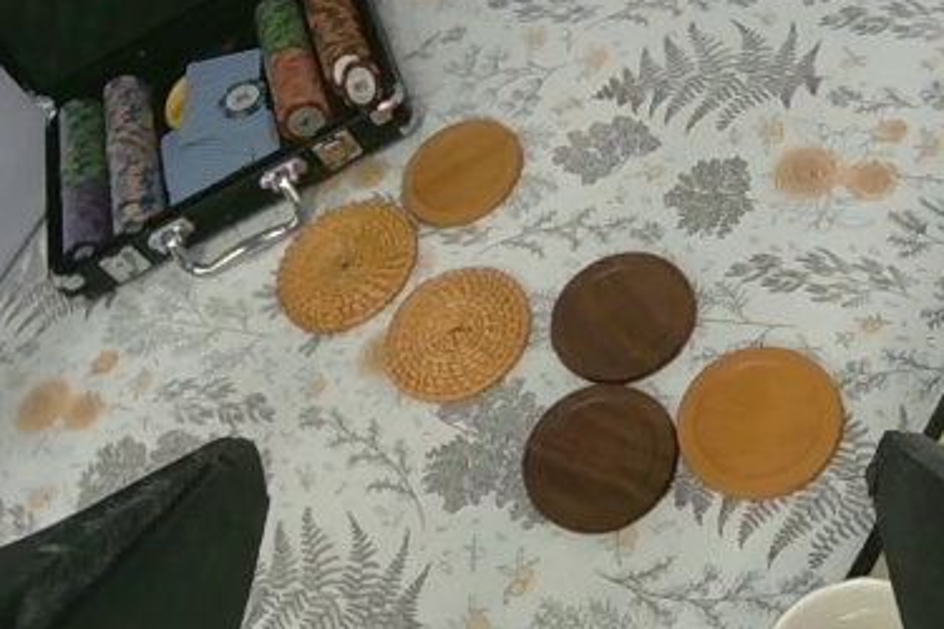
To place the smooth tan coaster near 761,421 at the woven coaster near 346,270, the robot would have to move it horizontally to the left in the image.
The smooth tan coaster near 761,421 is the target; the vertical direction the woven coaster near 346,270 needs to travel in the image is down.
